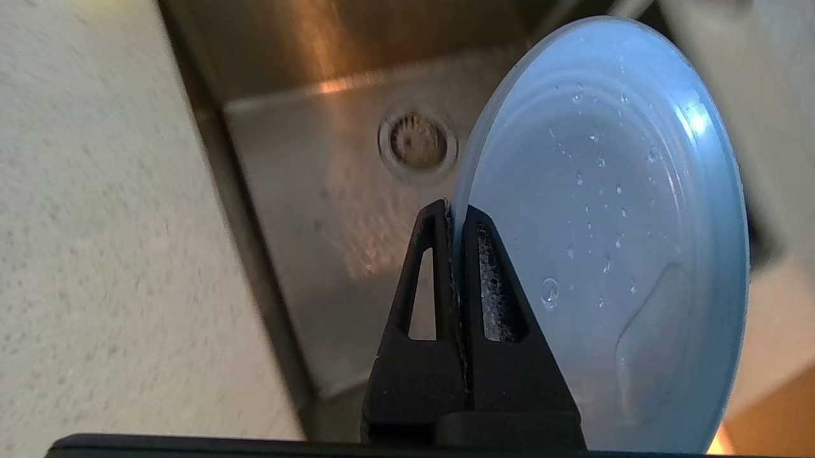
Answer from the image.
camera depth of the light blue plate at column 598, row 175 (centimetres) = 19.2
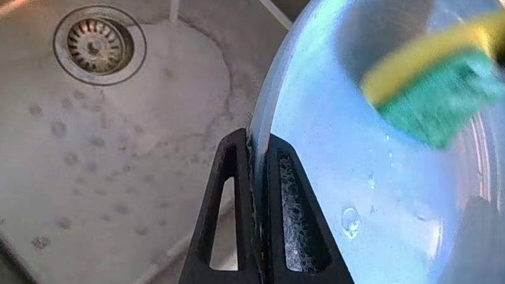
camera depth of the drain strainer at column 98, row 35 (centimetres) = 58.8
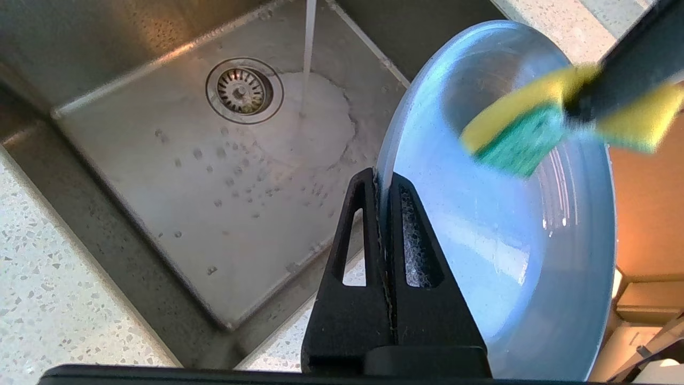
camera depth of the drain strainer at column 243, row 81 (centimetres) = 58.9
